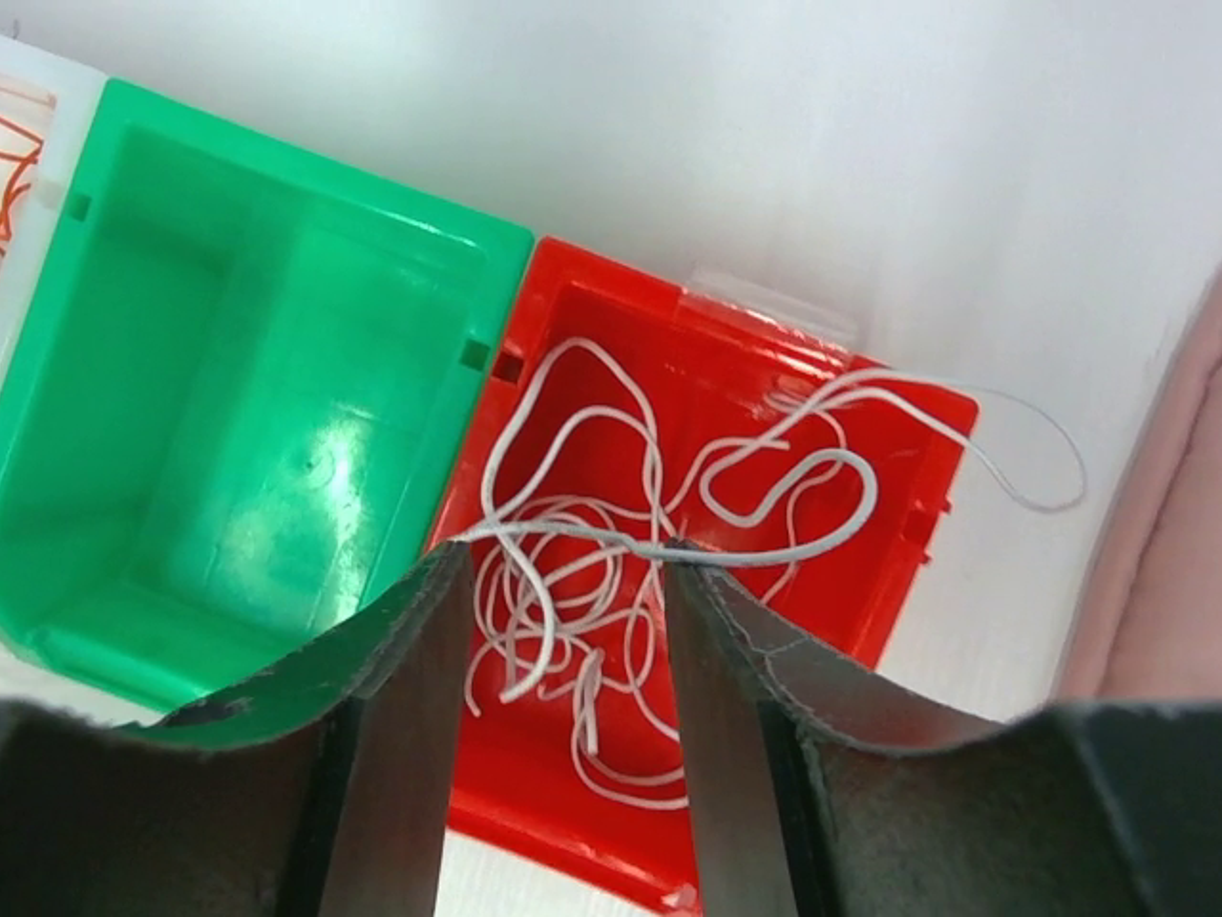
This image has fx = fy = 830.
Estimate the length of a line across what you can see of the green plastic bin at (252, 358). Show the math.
True size ≈ 12.0 cm
Edges: (13, 349), (436, 503)
Size in the image = sqrt((436 - 13)^2 + (503 - 349)^2) = 450 px
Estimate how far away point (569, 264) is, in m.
0.207
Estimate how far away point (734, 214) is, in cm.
28.3
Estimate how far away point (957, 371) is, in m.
0.281
